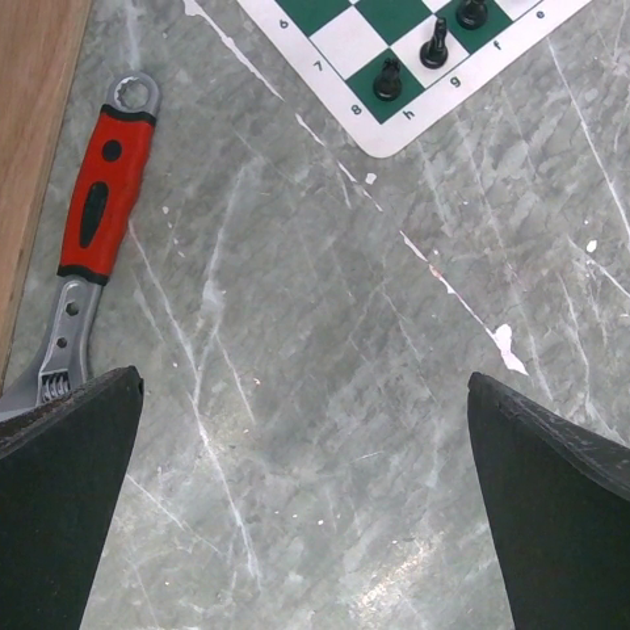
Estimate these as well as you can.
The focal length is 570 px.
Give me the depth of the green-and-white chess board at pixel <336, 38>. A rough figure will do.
361 millimetres
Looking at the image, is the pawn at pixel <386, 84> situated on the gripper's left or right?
right
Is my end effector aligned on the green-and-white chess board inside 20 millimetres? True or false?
false
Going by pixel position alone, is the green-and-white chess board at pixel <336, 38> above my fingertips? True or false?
true
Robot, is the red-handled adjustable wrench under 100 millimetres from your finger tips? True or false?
false
